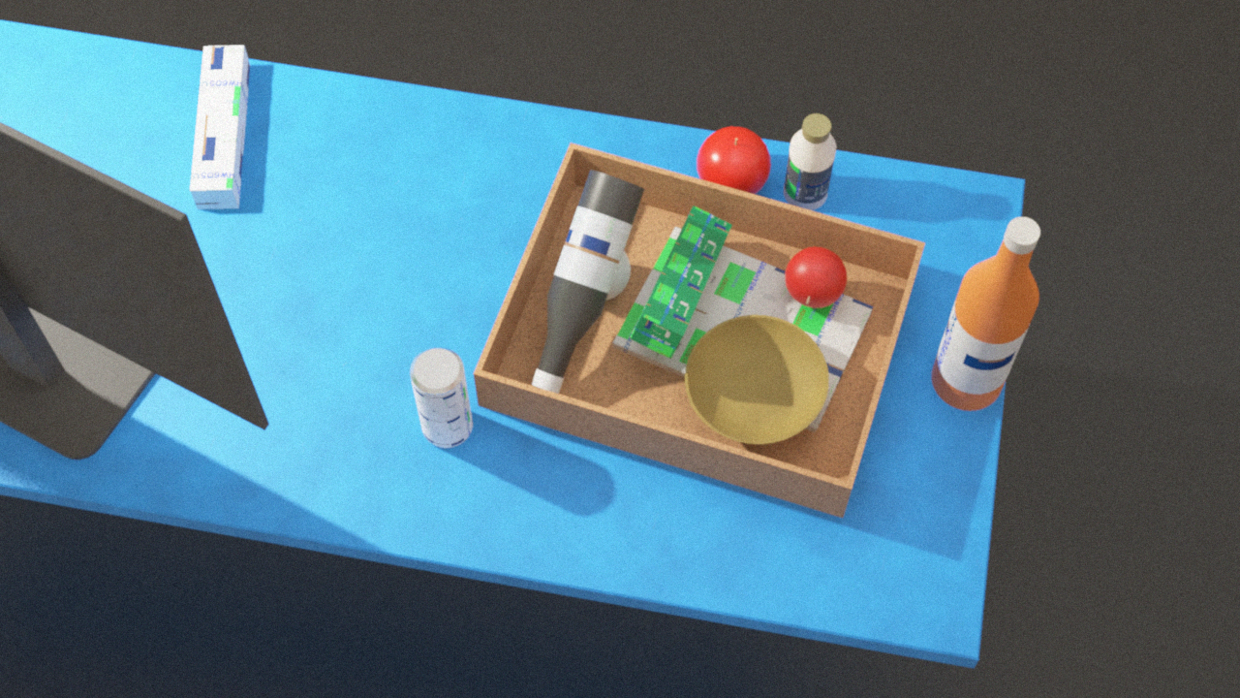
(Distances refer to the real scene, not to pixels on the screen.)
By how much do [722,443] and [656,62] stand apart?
1.167m

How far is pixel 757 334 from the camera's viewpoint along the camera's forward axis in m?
1.909

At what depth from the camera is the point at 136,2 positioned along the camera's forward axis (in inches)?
116.40

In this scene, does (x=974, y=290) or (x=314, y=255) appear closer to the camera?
(x=974, y=290)

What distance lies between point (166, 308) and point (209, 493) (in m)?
0.330

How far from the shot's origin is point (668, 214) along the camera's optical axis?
2.012m

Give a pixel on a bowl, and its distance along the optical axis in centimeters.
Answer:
(757,379), 189.8 centimeters

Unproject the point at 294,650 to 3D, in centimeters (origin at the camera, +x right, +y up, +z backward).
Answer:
(-44.2, -41.0, -244.1)

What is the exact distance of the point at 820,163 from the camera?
6.356 feet

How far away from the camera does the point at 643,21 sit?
294.1cm

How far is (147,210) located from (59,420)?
21.66 inches

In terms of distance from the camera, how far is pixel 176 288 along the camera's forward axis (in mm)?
1525

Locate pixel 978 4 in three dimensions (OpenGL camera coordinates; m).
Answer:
(0.591, 0.567, -2.960)

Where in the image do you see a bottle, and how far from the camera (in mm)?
(585, 270), 1848 mm

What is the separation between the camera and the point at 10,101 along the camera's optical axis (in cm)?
208.5

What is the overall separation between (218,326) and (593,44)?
1.480 m

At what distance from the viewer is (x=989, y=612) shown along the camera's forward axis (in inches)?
97.23

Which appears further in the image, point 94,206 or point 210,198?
point 210,198

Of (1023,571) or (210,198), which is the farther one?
(1023,571)
